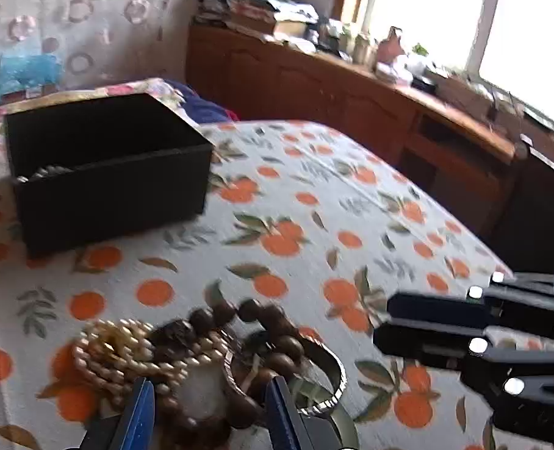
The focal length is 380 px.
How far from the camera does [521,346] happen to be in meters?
0.252

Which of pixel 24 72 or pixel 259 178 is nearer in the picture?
pixel 259 178

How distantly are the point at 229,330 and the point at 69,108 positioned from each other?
22.5 cm

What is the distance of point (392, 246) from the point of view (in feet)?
1.002

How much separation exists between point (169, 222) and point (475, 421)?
0.784ft

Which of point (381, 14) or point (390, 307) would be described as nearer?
point (390, 307)

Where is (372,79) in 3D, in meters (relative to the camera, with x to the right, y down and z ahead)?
(0.381, -0.568, 1.350)

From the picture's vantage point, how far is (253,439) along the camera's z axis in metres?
0.146

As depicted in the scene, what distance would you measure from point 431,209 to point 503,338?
6.81 inches

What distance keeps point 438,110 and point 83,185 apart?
128.5 cm

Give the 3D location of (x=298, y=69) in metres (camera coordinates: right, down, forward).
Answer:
(0.116, -0.704, 1.595)

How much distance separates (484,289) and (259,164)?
240 millimetres

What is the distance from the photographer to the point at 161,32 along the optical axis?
1.934 meters

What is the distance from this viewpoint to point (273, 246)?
26.2 cm

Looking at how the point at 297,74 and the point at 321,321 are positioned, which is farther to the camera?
the point at 297,74

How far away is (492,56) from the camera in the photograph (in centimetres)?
139.1

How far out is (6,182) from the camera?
0.252 meters

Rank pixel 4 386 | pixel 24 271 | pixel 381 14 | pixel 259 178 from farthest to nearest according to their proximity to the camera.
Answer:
pixel 381 14, pixel 259 178, pixel 24 271, pixel 4 386

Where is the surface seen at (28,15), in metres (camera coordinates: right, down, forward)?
(-1.172, -1.168, 1.408)

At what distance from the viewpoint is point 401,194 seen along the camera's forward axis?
39.7 centimetres

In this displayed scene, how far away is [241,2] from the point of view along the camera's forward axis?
1.680 m

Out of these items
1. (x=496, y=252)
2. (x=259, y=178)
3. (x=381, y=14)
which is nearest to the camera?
(x=259, y=178)

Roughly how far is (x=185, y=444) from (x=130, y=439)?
0.071m
